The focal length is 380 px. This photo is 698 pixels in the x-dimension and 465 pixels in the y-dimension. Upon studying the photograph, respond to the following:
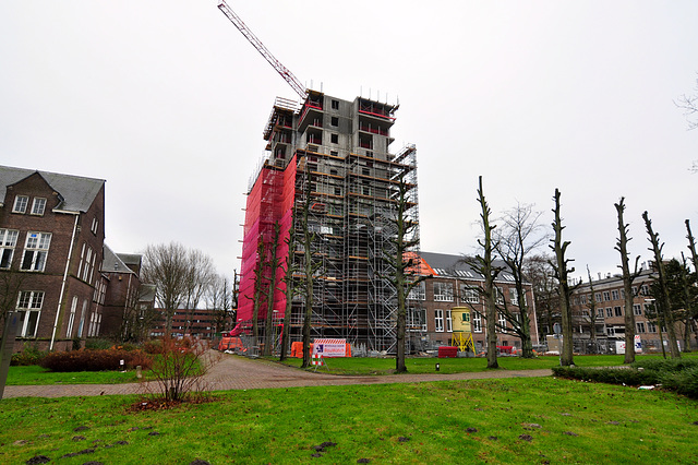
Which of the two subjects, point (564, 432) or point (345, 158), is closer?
point (564, 432)

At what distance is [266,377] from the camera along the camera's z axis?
1825 cm

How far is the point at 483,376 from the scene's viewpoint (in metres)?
17.7

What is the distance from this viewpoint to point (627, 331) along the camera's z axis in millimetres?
23219

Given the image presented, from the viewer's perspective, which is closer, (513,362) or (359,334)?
(513,362)

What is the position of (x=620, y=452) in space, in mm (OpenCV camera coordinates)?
(4658, 3777, 6598)

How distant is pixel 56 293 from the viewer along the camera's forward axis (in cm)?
2673

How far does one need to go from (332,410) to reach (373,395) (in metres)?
2.51

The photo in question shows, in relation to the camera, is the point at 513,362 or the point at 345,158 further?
the point at 345,158

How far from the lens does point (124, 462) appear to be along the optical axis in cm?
587

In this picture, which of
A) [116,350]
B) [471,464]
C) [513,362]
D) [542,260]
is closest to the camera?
[471,464]

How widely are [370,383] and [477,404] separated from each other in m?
5.66

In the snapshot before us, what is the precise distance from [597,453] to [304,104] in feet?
176

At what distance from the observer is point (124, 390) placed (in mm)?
13328

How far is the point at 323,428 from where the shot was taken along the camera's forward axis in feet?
25.9

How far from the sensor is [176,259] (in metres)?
47.1

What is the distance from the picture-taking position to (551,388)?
12.9 m

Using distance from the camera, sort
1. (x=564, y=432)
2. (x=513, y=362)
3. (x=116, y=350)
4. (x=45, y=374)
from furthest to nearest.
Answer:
(x=513, y=362), (x=116, y=350), (x=45, y=374), (x=564, y=432)

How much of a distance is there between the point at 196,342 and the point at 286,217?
36137mm

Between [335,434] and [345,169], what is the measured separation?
42846 mm

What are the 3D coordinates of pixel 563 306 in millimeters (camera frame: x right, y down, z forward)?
(11933, 4099, 21375)

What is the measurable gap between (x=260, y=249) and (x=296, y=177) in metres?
9.90

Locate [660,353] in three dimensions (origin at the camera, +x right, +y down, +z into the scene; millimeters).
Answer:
(30163, 11674, 37188)
